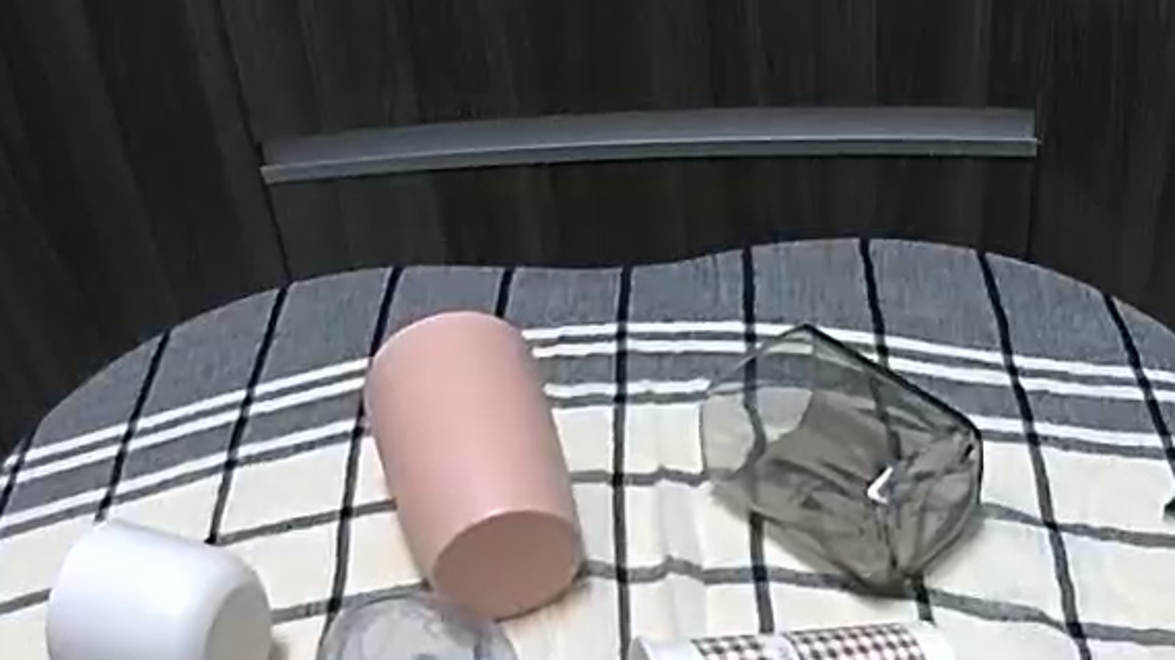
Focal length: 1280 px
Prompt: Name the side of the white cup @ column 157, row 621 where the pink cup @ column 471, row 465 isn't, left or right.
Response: left

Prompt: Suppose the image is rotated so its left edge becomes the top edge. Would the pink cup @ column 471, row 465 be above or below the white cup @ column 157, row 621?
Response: below

